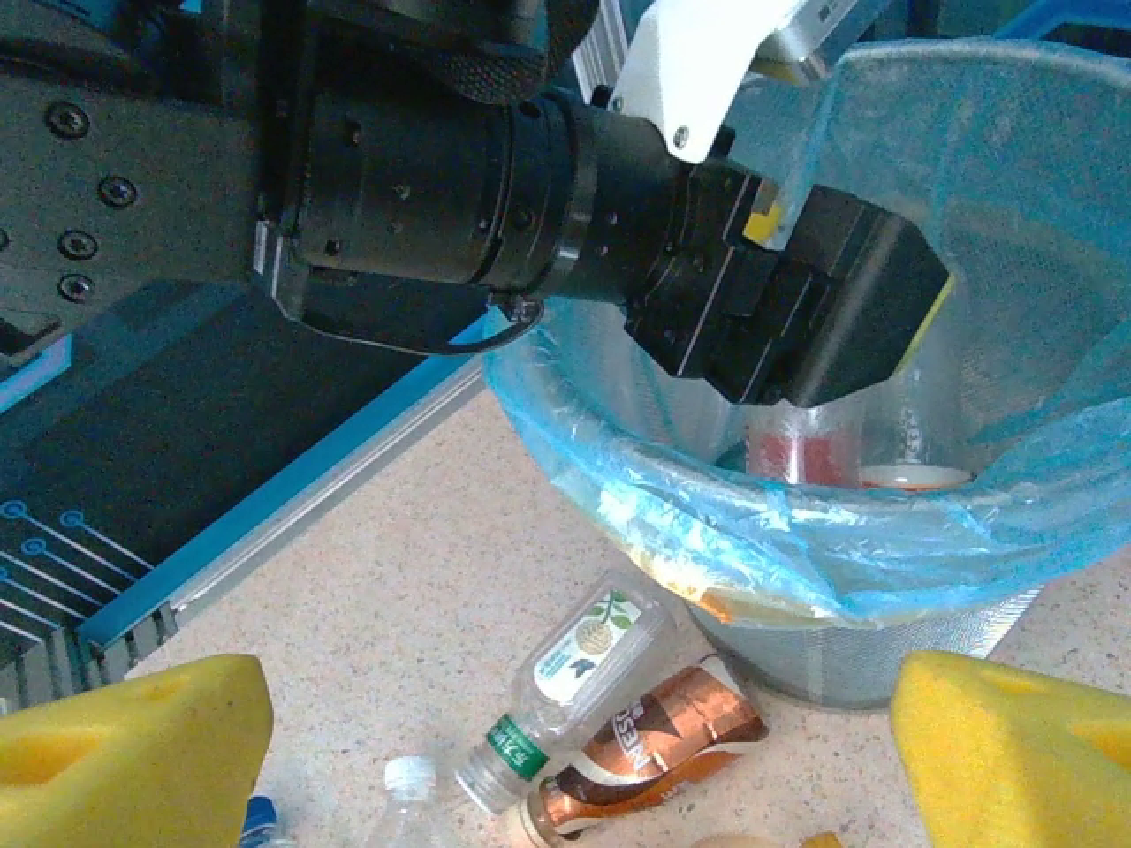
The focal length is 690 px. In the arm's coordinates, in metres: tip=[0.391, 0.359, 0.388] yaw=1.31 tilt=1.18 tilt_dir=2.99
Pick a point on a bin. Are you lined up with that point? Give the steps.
Bin: pixel (831, 548)
Where the gripper would land if lowered vertically: below the picture
Offset right in the picture: about 0.052 m
Offset up in the picture: about 0.075 m
Picture right, in the arm's axes = (cos(yaw), sin(yaw)) = (cos(1.31), sin(1.31)) = (0.258, 0.966)
Picture up, in the arm's axes = (-sin(yaw), cos(yaw)) = (-0.966, 0.258)
Move = offset right * picture right + offset up * picture up = 0.052 * (0.258, 0.966) + 0.075 * (-0.966, 0.258) = (-0.059, 0.070) m
Target = tip + move = (0.391, 0.359) + (-0.059, 0.070) = (0.332, 0.429) m
Distance to move = sqrt((-0.059)^2 + 0.070^2) = 0.092 m
Lined up (within 0.02 m)? 0.092 >= 0.02, so no
